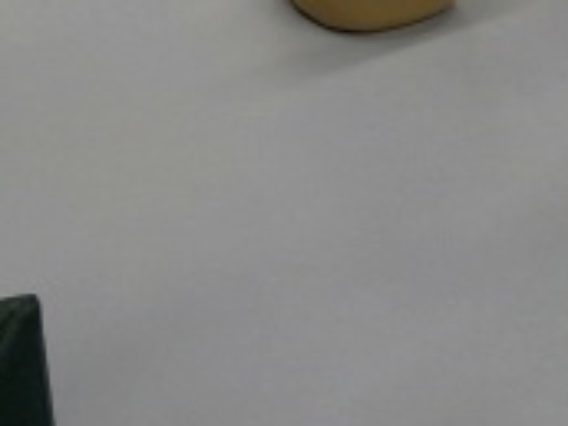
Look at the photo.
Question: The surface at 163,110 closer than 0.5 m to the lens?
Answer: Yes.

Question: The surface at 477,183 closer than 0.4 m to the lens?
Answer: Yes.

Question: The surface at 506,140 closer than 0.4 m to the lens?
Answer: Yes.

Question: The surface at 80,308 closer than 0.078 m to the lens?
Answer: No.

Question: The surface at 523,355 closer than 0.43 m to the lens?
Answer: Yes.

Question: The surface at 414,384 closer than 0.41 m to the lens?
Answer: Yes.

